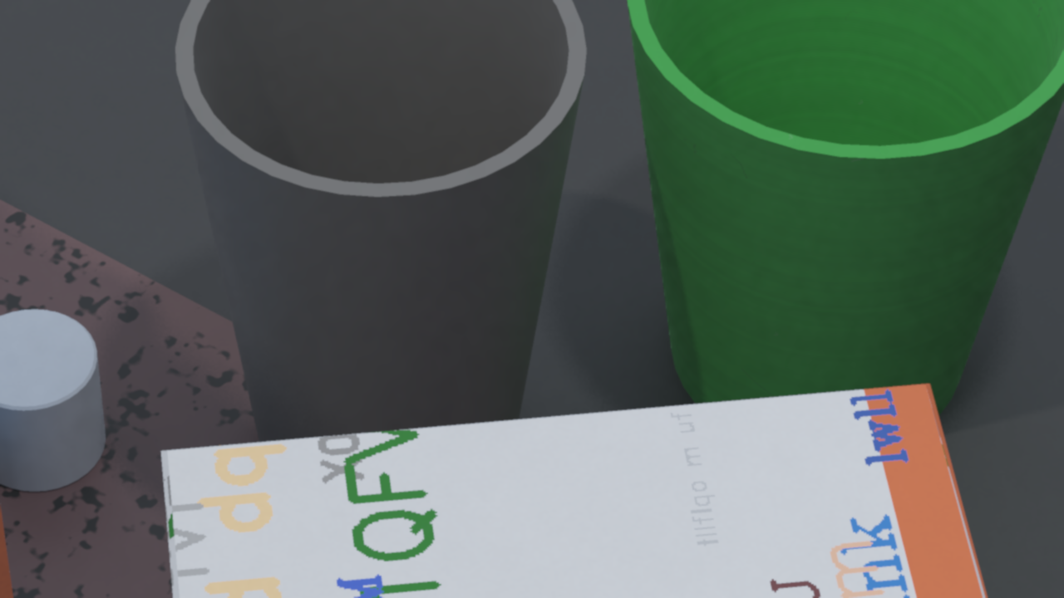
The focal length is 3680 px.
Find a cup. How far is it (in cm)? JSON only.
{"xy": [389, 258], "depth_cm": 61.4}
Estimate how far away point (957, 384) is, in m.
0.705
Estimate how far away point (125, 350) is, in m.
0.708
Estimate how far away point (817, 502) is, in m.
0.461
